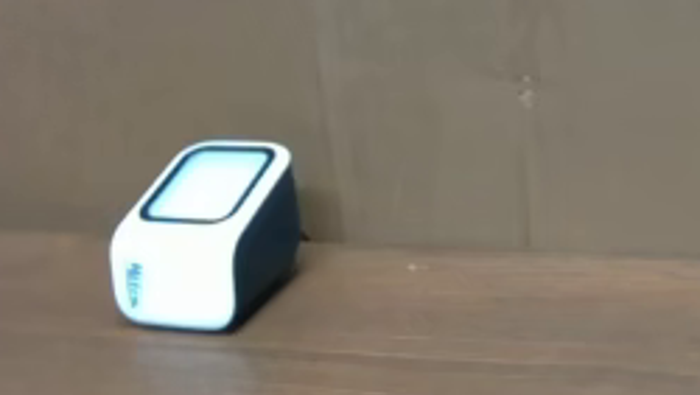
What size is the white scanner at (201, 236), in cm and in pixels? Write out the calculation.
True size ≈ 12.1 cm
Opposite edges: (113, 236), (301, 236)
Size in the image = 301 - 113 = 188 px
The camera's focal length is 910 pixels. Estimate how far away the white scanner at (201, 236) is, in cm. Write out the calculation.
Distance from the camera = focal length * true size / size in the image = 910 * 12.1 / 188 = 58.6 cm
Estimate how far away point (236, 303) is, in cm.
56.0
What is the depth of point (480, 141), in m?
0.633
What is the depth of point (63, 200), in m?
0.762
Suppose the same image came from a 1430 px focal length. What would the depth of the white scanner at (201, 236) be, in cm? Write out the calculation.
Distance from the camera = focal length * true size / size in the image = 1430 * 12.1 / 188 = 92.0 cm
